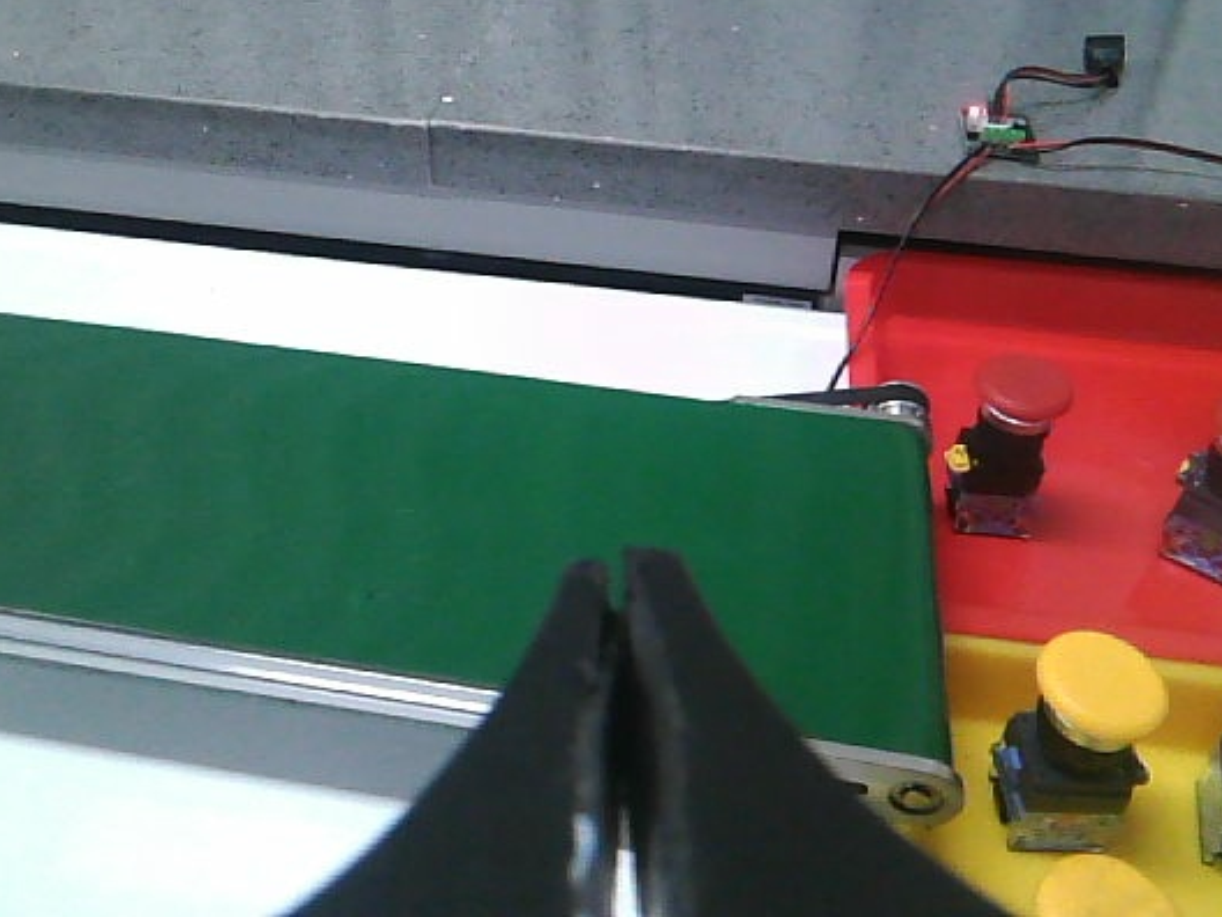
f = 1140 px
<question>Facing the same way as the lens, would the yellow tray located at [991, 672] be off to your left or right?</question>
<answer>Right.</answer>
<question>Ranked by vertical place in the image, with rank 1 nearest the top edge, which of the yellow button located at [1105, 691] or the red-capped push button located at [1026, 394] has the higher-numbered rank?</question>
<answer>The yellow button.</answer>
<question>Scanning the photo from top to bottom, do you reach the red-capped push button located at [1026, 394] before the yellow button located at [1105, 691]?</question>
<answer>Yes.</answer>
